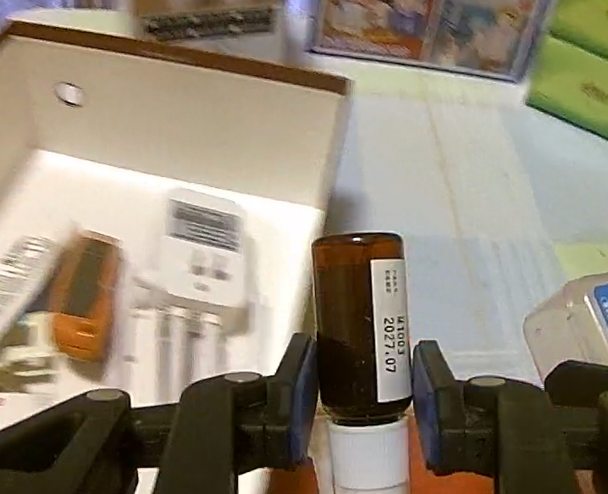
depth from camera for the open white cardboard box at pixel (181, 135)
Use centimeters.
43.6 cm
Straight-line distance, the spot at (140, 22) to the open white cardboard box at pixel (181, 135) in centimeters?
10.6 cm
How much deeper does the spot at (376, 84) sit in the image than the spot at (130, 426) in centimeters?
49.1 cm
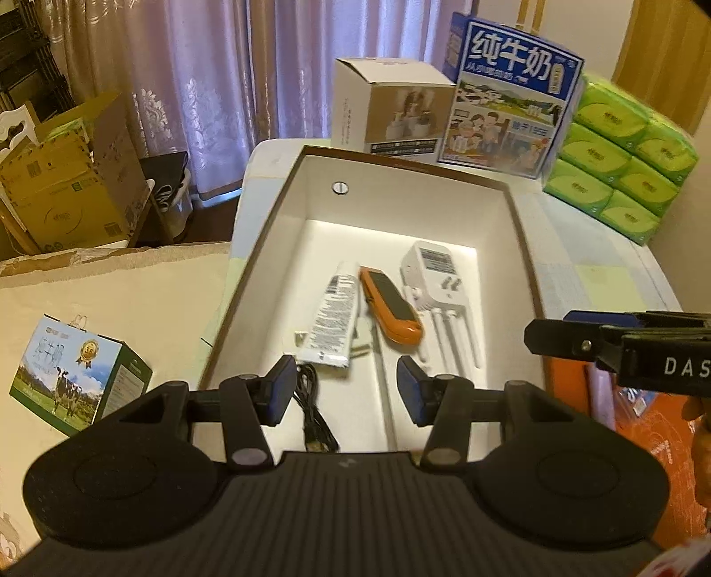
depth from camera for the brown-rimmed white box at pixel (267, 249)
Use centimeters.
28.8 cm
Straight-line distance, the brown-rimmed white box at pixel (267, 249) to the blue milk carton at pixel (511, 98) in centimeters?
47.4 cm
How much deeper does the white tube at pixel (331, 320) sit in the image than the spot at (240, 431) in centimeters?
24.9 cm
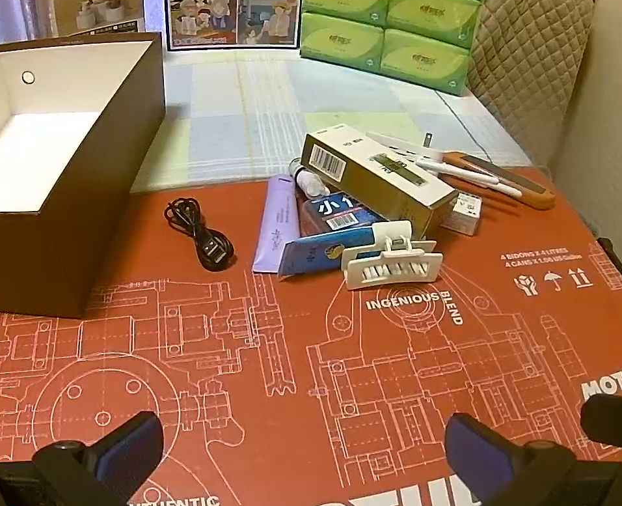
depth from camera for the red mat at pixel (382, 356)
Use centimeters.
37.3 cm
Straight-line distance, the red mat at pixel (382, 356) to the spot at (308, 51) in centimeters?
55.3 cm
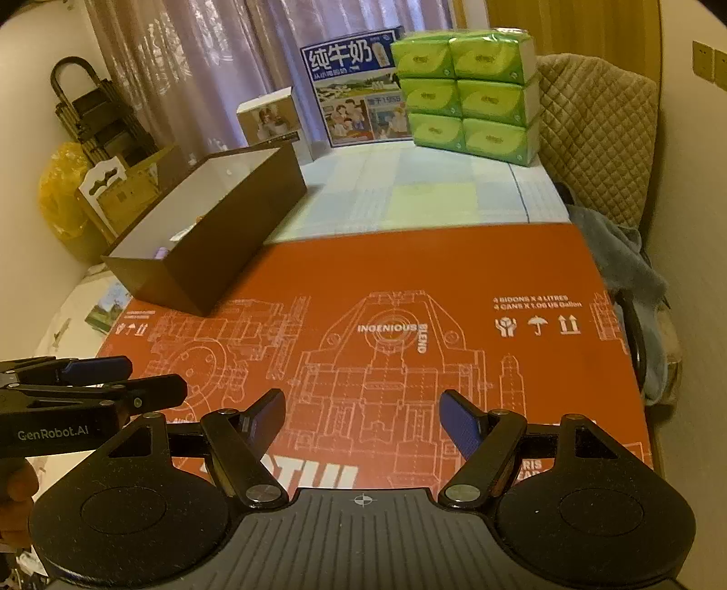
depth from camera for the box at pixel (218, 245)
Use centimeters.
47.0 cm
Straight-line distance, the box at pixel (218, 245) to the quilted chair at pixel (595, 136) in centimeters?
87.3 cm
